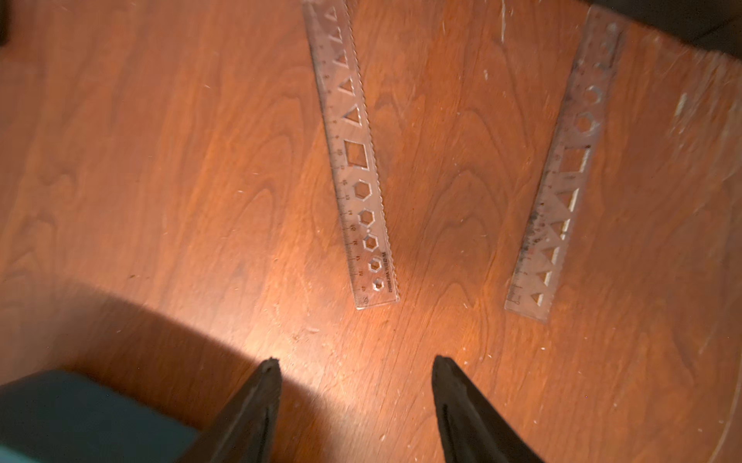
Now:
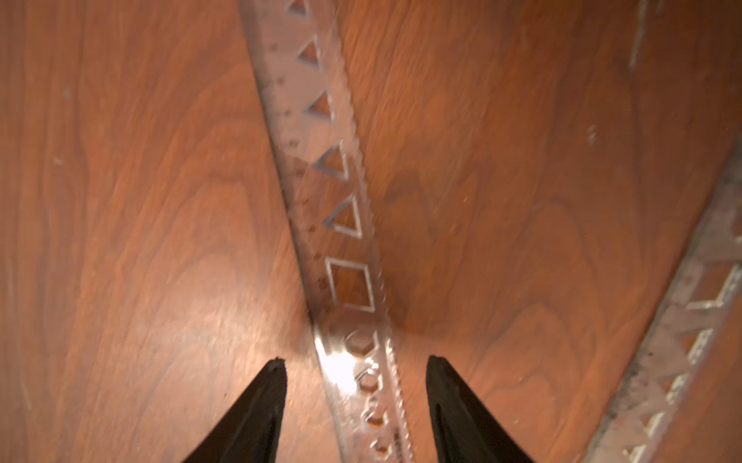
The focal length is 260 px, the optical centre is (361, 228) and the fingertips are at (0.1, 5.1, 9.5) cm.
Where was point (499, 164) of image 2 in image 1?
[436, 89]
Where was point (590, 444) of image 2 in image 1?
[514, 270]
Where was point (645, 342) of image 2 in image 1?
[538, 197]
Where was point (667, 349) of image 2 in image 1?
[553, 202]
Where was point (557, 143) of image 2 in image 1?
[467, 79]
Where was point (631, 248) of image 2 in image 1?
[519, 137]
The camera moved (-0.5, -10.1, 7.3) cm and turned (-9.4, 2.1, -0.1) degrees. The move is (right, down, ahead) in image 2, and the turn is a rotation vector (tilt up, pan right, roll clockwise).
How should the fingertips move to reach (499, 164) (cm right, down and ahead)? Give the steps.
In image 1: (436, 89)
Lens distortion: small, but non-square pixels can throw off triangulation
Depth by eye: about 10.1 cm
Right of the camera: about 5.4 cm
Down from the camera: about -2.3 cm
Offset = (right, down, depth) - fingertips = (5.4, -2.3, 10.1) - (0.1, 5.1, 9.5) = (5.3, -7.4, 0.6) cm
If I closed now, would that point be between the fingertips? no
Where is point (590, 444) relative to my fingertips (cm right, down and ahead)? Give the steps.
In image 1: (514, 270)
Lens distortion: small
Corrected for the turn = (514, 270) rotated by (9.4, -2.1, 0.1) degrees = (500, 227)
Shift in y = 227 - 444 = -217 px
Pixels from centre = 227 - 228 = -1 px
Depth = (focal length * move down - pixels from centre * move ahead) / shift = (260 * (-10.1) - (-1) * 7.3) / (-217) = (-2626 - (-7.3)) / (-217) = -2618.7 / (-217) = 12.1 cm
Right of the camera: about 10.7 cm
Down from the camera: about 9.4 cm
Offset = (right, down, depth) - fingertips = (10.7, 9.4, 12.1) - (0.1, 5.1, 9.5) = (10.6, 4.3, 2.6) cm
If I closed now, would that point be between the fingertips? no
